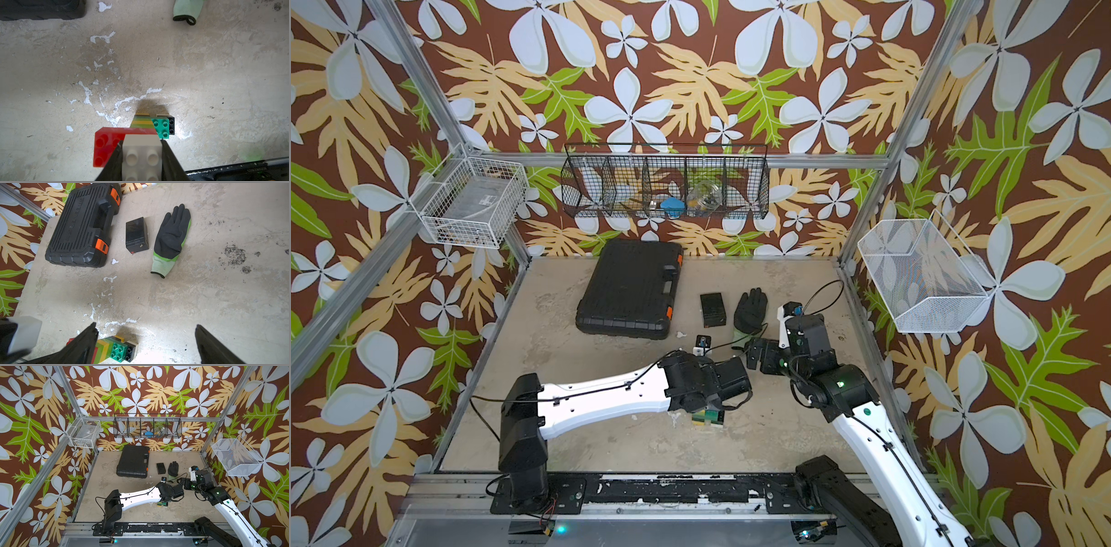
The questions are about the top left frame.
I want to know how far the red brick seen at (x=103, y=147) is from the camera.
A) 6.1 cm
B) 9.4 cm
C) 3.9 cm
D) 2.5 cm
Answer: B)
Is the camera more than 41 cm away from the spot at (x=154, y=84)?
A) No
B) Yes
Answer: A)
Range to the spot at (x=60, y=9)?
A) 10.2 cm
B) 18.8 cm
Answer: B)
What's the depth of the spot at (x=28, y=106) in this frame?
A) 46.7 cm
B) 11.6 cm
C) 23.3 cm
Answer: C)
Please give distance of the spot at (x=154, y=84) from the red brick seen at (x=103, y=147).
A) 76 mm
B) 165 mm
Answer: B)
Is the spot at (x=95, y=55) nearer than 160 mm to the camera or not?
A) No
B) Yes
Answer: A)
